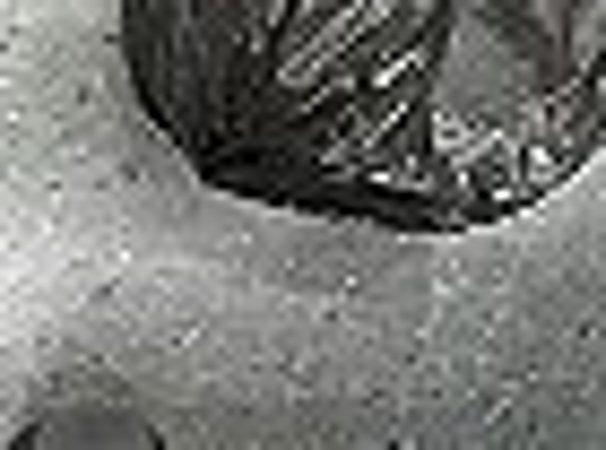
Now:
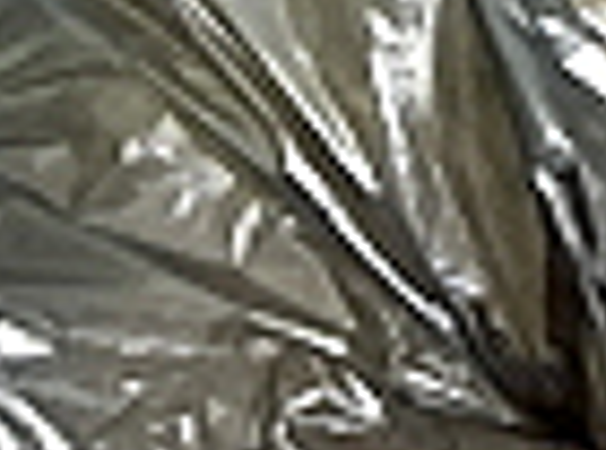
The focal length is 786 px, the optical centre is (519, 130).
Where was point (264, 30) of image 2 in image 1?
out of view
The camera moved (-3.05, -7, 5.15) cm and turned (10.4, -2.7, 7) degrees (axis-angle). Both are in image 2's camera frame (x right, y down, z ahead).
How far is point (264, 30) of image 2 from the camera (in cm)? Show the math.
Same point in image 1: out of view, so can't triangulate
Depth ≈ 12.4 cm
